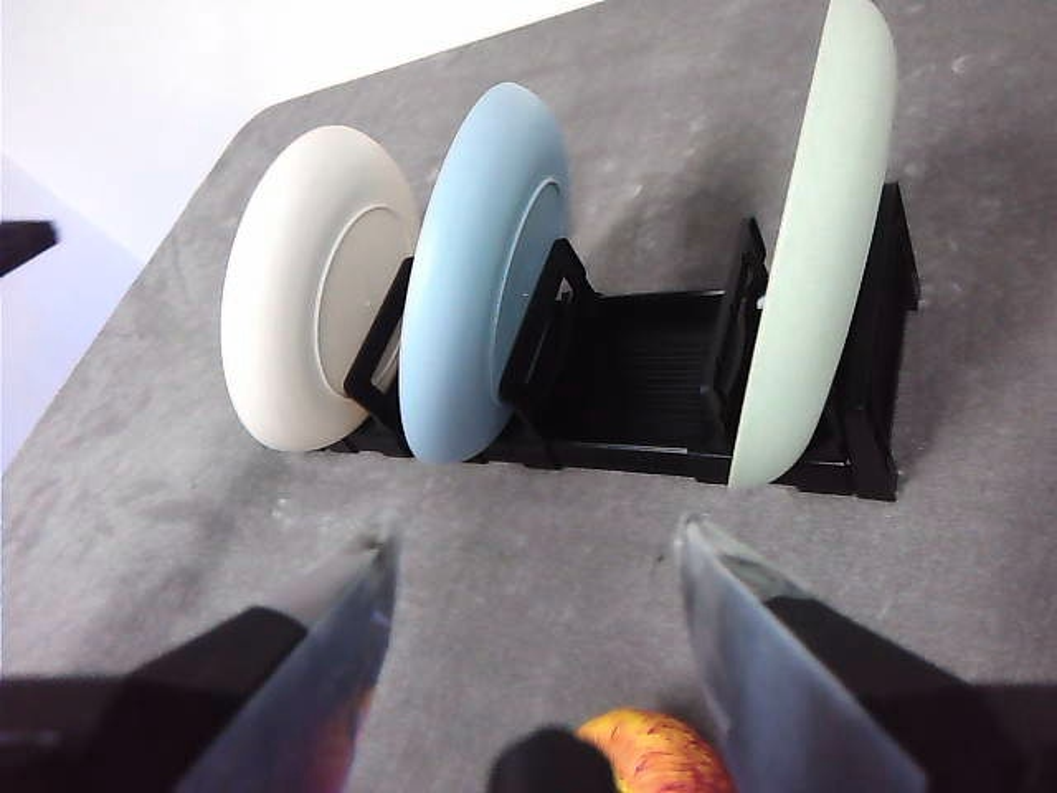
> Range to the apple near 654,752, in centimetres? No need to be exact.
The depth is 26 cm.
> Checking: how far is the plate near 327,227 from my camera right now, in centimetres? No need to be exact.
Looks like 42 cm.
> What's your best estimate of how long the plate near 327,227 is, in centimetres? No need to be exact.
It measures roughly 19 cm.
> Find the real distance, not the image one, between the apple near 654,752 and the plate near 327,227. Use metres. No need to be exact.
Around 0.32 m.
